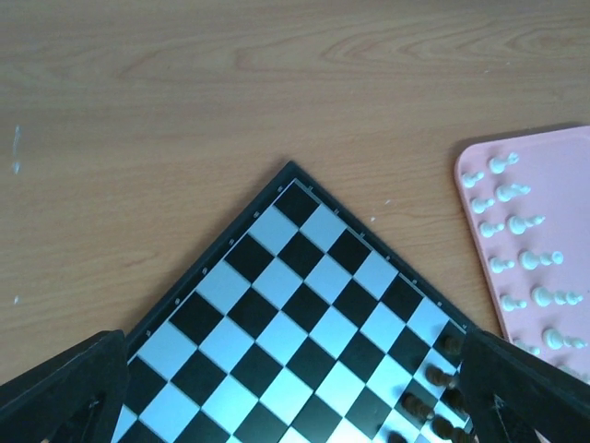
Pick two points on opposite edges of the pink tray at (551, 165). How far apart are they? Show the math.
Physical size ≈ 21.9 cm
Edge pixels: (522, 137), (522, 341)
Size in the image = 341 - 137 = 204 px
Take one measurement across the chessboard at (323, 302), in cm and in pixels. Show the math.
Physical size ≈ 25.5 cm
Edge pixels: (159, 302), (449, 302)
Size in the image = 449 - 159 = 290 px
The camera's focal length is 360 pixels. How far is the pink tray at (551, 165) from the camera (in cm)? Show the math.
Distance from the camera = focal length × physical size / size in the image = 360 × 21.9 / 204 = 38.6 cm
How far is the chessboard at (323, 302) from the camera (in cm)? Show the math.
Distance from the camera = focal length × physical size / size in the image = 360 × 25.5 / 290 = 31.7 cm
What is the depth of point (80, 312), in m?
0.28
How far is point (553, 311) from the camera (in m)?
0.37
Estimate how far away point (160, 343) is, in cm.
27.5
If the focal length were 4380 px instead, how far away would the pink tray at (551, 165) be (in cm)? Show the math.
Distance from the camera = focal length × physical size / size in the image = 4380 × 21.9 / 204 = 470.2 cm
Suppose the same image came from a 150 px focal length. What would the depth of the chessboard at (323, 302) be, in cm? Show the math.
Distance from the camera = focal length × physical size / size in the image = 150 × 25.5 / 290 = 13.2 cm
